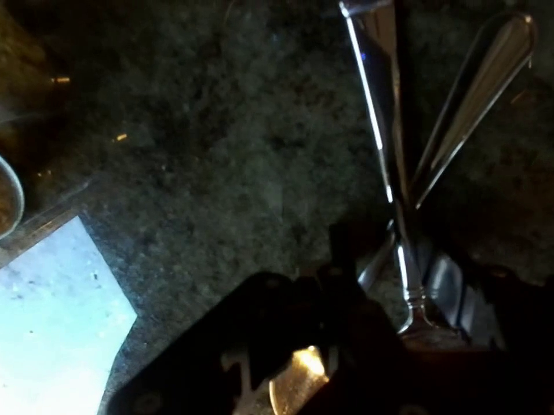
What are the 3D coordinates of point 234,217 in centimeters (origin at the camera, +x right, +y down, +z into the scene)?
(-1.7, 0.4, 17.1)

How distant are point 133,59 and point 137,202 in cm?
5.4

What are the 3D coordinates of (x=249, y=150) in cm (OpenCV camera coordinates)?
(-1.0, -2.1, 16.1)

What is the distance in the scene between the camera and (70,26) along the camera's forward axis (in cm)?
15.3

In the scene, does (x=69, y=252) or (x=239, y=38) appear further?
(x=69, y=252)

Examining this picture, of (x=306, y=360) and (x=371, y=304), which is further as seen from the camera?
(x=306, y=360)

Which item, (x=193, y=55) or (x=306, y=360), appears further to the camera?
(x=306, y=360)

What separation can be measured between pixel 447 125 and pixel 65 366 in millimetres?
201

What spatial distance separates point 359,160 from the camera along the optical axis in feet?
0.515

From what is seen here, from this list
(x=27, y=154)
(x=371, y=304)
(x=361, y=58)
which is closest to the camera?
(x=371, y=304)

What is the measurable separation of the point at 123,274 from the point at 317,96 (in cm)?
11.0

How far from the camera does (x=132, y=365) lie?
0.204 meters

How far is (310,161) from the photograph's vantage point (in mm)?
160

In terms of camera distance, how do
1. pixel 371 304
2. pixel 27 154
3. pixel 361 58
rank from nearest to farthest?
pixel 371 304 < pixel 361 58 < pixel 27 154

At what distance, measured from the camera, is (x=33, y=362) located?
0.209 metres

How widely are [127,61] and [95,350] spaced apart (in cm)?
13.1

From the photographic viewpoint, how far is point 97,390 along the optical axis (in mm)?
212

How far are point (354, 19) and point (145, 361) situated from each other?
6.75 inches

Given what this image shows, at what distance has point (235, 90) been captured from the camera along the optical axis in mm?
154

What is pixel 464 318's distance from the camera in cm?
11.8

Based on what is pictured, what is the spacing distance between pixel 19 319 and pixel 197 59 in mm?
144

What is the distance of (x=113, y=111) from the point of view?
6.37 inches

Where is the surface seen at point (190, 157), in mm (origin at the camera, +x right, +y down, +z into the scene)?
(-32, -19, 164)
